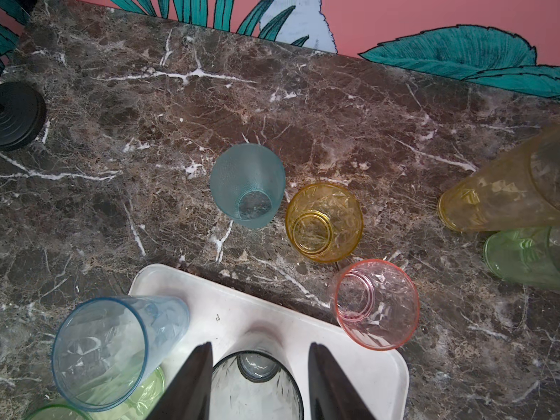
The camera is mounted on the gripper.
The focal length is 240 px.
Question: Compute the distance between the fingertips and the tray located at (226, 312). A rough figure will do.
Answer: approx. 252 mm

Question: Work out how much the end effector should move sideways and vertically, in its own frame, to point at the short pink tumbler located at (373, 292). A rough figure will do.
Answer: right 158 mm and down 143 mm

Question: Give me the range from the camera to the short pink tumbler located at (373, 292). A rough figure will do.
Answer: approx. 330 mm

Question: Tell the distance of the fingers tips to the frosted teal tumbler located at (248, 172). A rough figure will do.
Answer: approx. 185 mm

